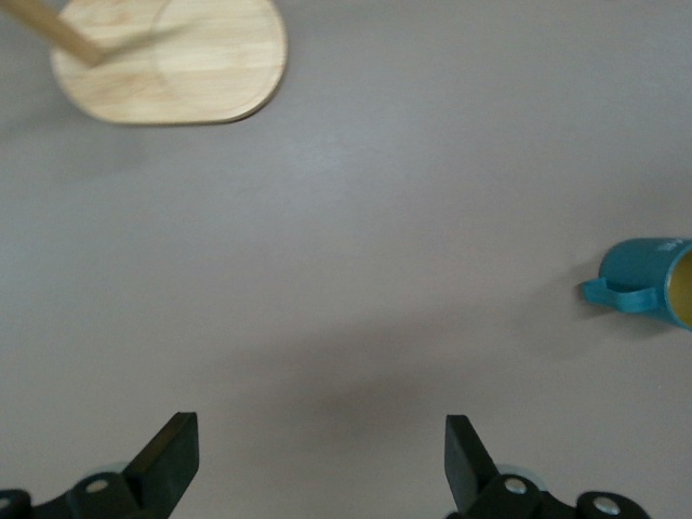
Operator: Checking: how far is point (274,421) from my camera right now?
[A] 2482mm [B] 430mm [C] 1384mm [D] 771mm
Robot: B
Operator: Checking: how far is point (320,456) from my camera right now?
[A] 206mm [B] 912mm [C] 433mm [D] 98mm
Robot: C
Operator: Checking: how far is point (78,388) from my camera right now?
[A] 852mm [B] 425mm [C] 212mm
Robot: B
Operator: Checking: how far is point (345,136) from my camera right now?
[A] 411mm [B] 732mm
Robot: A
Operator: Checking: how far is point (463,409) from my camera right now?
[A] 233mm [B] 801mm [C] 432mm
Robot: C
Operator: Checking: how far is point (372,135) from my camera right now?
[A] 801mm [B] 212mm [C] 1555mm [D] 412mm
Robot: D
